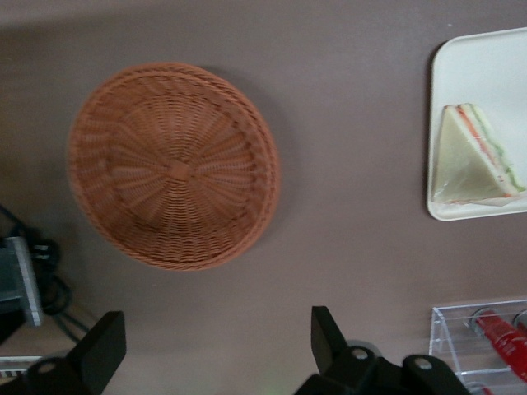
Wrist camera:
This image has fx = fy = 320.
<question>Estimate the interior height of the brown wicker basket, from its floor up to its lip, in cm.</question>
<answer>5.0</answer>
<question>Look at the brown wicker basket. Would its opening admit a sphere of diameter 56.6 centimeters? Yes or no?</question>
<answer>No</answer>
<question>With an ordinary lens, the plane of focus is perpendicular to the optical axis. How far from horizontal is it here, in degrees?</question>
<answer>18</answer>
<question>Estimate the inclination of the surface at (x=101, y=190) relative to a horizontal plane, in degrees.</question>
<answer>55</answer>
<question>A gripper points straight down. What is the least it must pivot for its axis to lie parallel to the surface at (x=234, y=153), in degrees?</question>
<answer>81</answer>
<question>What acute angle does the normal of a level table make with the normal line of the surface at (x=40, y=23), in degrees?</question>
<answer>0</answer>
